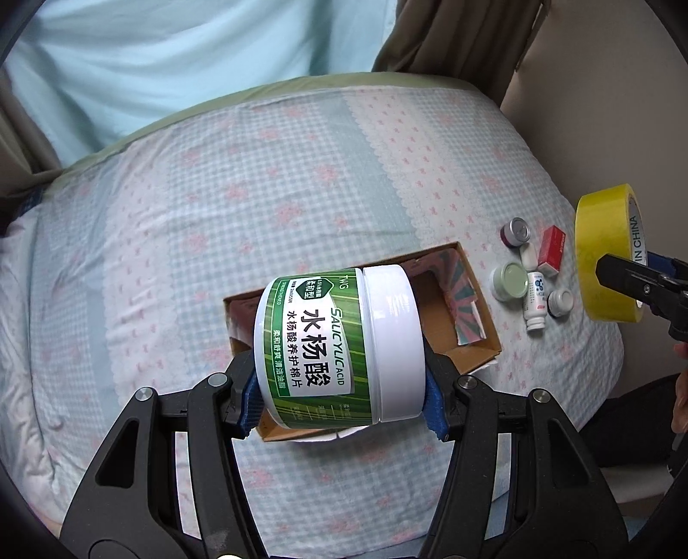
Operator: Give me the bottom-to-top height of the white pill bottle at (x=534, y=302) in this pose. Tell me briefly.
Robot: It stands 3.9 cm high.
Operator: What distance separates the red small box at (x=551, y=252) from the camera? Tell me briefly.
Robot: Somewhere near 42.0 cm.
